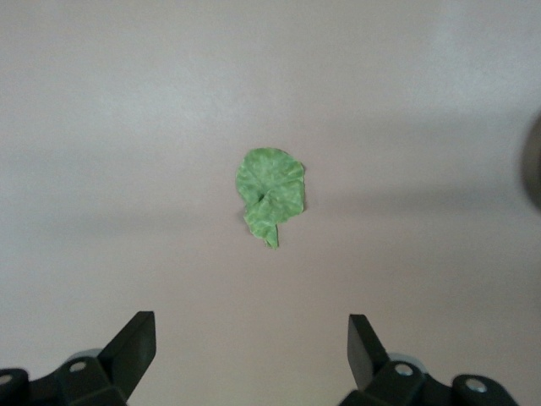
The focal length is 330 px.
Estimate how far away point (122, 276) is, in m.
0.538
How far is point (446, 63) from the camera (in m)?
0.410
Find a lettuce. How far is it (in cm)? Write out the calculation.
Pixel: (270, 193)
Edges: (270, 148), (270, 246)
Apparent size = 246 - 148 = 98 px
Physical size ≈ 14.5 cm
Depth = focal length × physical size / apparent size = 330 × 14.5 / 98 = 48.8 cm
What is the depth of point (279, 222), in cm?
48.3
